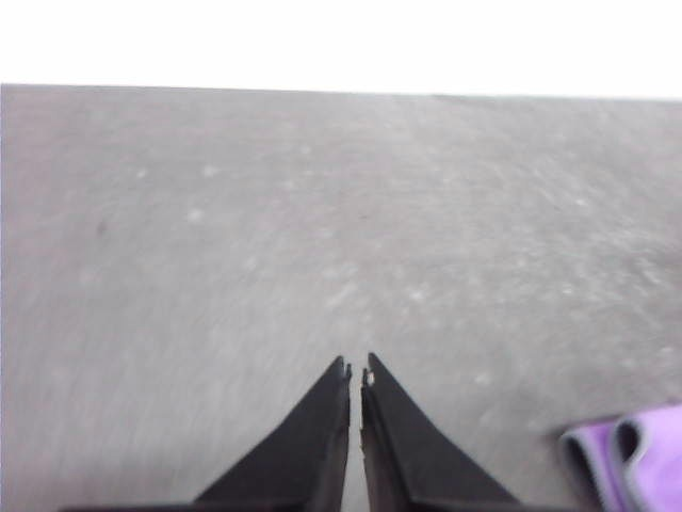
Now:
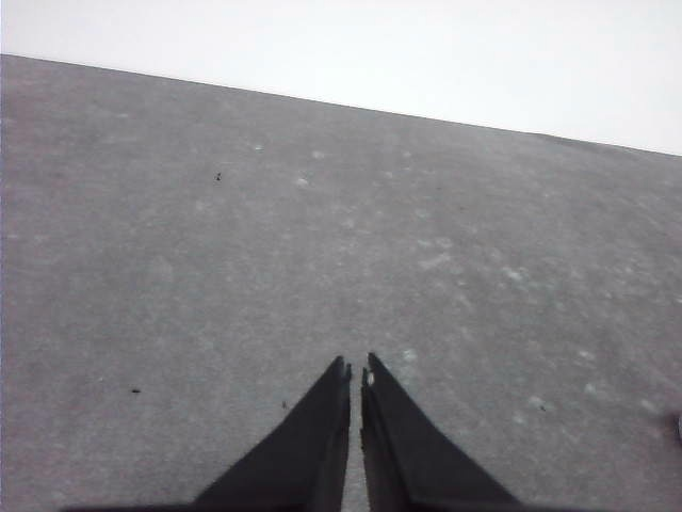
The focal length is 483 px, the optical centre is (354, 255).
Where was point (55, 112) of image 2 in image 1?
out of view
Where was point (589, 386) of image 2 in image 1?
[484, 416]
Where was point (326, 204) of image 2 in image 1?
[225, 242]
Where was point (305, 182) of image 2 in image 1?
[199, 215]
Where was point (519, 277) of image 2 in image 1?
[421, 298]
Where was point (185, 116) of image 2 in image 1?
[53, 142]
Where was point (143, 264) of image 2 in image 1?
[32, 375]
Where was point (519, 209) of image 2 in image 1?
[421, 205]
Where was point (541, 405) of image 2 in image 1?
hidden
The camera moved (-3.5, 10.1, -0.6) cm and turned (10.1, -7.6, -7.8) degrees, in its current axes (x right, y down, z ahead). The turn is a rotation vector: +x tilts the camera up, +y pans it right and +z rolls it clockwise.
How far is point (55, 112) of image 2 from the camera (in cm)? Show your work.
Same point in image 1: out of view, so can't triangulate
Estimated depth ≈ 50.8 cm
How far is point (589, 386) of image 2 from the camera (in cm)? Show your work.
Same point in image 1: (484, 416)
Lens distortion: small
Corrected for the turn = (484, 416) rotated by (-10.1, 7.6, 7.8) degrees = (537, 551)
Shift in y = 551 - 386 = 165 px
Pixels from centre = 551 - 255 = 296 px
Depth = (focal length · move down - pixels from centre · move ahead) / shift = (483 · 10.1 - 296 · (-0.6)) / 165 = (4878.3 - (-177.6)) / 165 = 5055.9 / 165 = 30.6 cm
